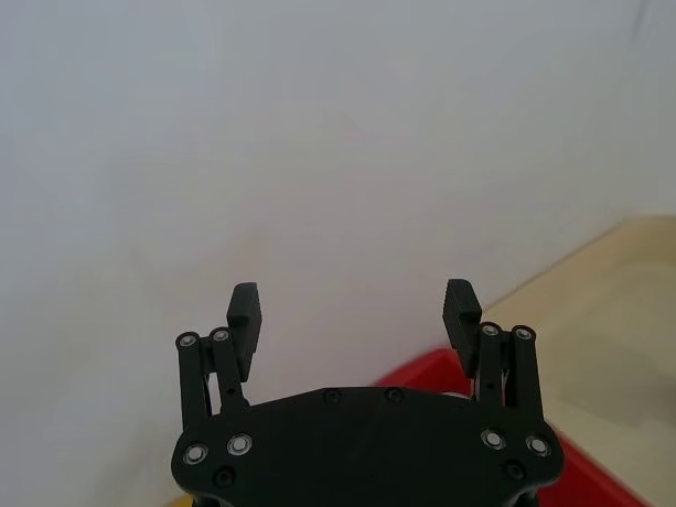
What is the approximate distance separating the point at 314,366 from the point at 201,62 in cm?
24.1

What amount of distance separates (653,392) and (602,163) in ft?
0.795

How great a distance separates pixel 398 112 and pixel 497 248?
197 millimetres

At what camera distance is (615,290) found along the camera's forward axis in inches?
21.84

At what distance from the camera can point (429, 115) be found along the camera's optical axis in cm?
31.1

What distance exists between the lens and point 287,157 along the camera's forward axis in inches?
10.52

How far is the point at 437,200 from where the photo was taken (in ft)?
1.157

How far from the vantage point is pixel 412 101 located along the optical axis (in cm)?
29.9

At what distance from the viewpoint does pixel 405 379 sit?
0.416 metres

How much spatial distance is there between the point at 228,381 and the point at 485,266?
341 mm

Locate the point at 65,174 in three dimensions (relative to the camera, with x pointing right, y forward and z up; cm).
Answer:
(-13.2, 20.9, 3.8)

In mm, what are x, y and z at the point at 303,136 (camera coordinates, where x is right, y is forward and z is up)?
(-21, 268, 72)

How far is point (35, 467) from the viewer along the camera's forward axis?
0.276 metres

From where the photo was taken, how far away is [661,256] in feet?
1.884

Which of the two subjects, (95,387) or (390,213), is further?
(390,213)

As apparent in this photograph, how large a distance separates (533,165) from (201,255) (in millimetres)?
307

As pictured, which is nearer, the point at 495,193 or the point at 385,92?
the point at 385,92

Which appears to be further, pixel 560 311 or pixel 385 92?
pixel 560 311

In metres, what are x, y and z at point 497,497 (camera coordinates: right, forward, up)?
(0.034, 0.091, -0.052)

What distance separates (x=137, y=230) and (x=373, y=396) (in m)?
0.177

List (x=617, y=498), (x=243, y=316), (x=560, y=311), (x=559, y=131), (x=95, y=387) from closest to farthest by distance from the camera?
(x=243, y=316) → (x=95, y=387) → (x=617, y=498) → (x=559, y=131) → (x=560, y=311)

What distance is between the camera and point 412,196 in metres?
0.337

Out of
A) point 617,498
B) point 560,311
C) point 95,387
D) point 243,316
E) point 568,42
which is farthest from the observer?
point 560,311
